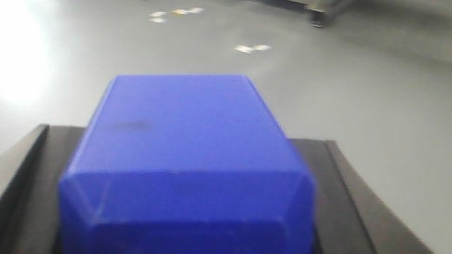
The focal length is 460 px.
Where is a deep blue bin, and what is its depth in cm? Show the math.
Position in the image: (187, 189)
Edge pixels: (59, 192), (312, 192)
Size in the image = 312 - 59 = 253 px
True size ~ 4.3 cm
Distance = focal length * true size / size in the image = 460 * 4.3 / 253 = 7.8 cm
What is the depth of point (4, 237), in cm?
8.4
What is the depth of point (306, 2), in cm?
226.6
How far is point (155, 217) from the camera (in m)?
0.073
